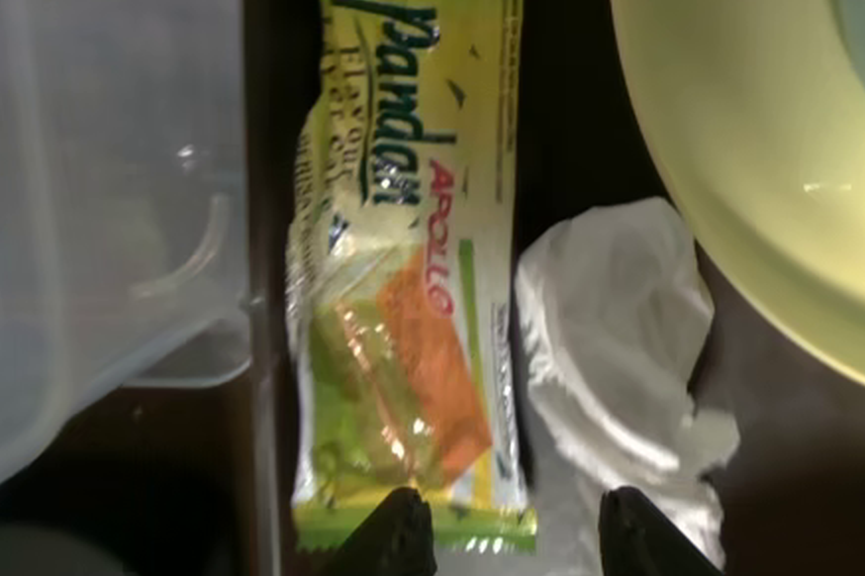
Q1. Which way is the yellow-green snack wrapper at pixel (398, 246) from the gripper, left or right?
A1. Left

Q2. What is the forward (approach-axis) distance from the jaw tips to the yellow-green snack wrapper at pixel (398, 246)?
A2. About 5.7 centimeters

